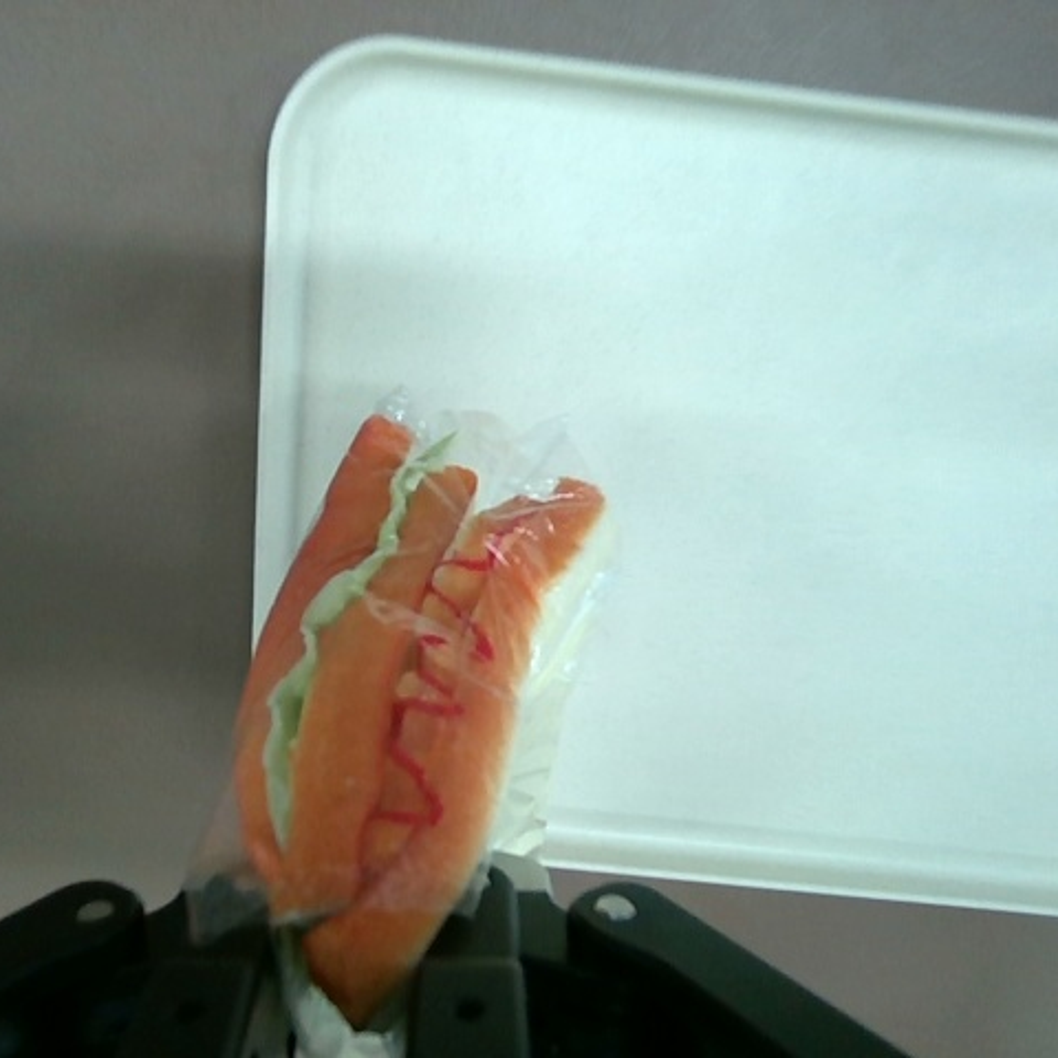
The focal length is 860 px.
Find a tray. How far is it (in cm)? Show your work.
Location: (796, 441)
Endpoints: (675, 877), (752, 87)
Apparent size = sqrt((752 - 675)**2 + (877 - 87)**2) = 794 px
Real size ~ 27.3 cm
Depth = focal length * real size / apparent size = 860 * 27.3 / 794 = 29.6 cm
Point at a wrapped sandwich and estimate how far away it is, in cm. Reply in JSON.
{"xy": [400, 706], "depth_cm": 11.5}
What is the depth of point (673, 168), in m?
0.242
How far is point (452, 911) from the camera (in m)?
0.109
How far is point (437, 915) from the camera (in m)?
0.104
